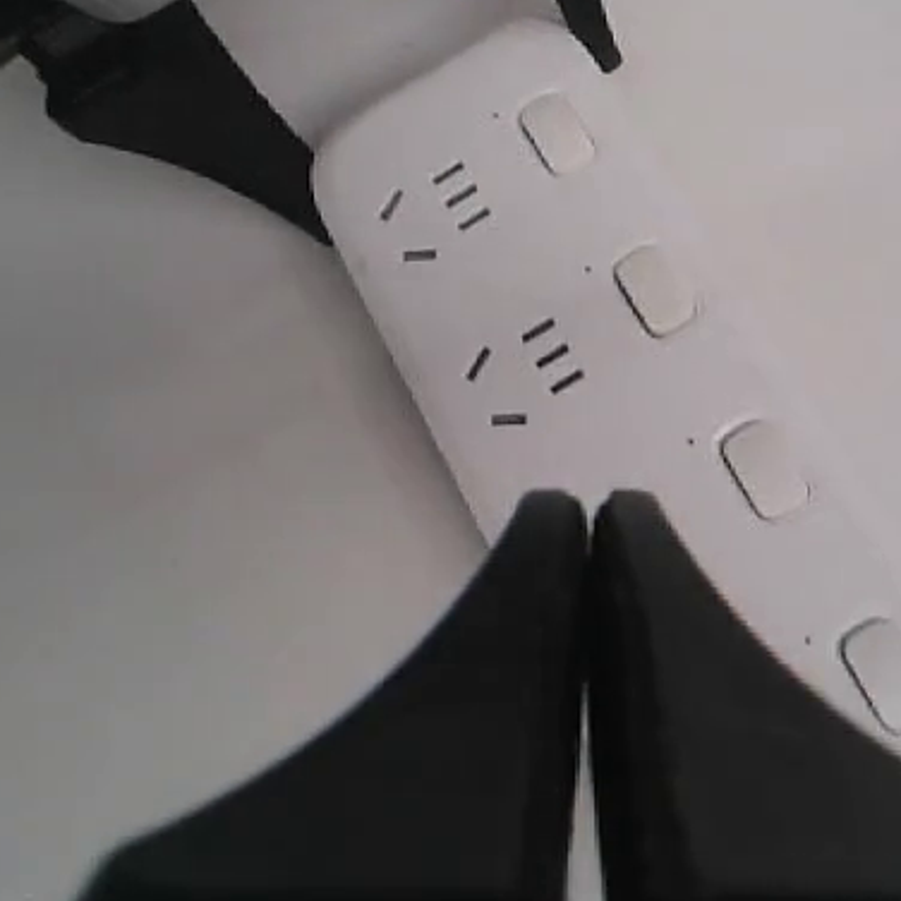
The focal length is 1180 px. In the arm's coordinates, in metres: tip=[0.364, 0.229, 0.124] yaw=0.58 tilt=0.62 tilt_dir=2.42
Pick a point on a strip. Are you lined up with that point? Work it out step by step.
Strip: pixel (528, 262)
Where the gripper would land if lowered straight down: (685, 615)
Gap right in the picture: about -0.030 m
Gap up in the picture: about 0.071 m
Picture right, in the arm's axes = (cos(yaw), sin(yaw)) = (cos(0.58), sin(0.58)) = (0.836, 0.548)
Picture up, in the arm's axes = (-sin(yaw), cos(yaw)) = (-0.548, 0.836)
Move = gap right * picture right + gap up * picture up = -0.030 * (0.836, 0.548) + 0.071 * (-0.548, 0.836) = (-0.064, 0.043) m
Target = tip + move = (0.364, 0.229) + (-0.064, 0.043) = (0.300, 0.272) m
Length of the move = sqrt((-0.064)^2 + 0.043^2) = 0.077 m
Lined up (within 0.02 m)? 0.077 >= 0.02, so no
